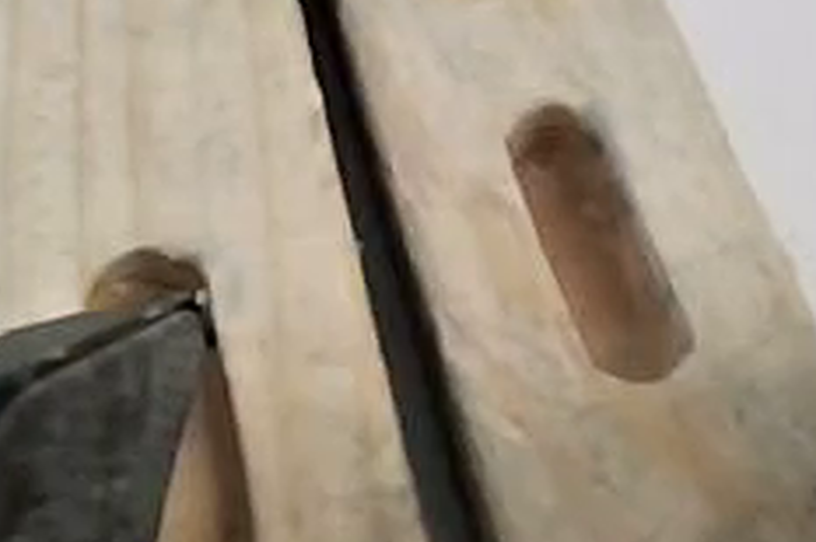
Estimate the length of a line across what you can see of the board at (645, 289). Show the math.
Real span ≈ 3.3 cm
Endpoints: (441, 355), (775, 248)
Span in pixels = √((775 − 441)² + (355 − 248)²) = 351 px
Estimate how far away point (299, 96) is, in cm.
11.1
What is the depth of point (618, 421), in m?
0.091
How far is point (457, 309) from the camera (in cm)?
9.5
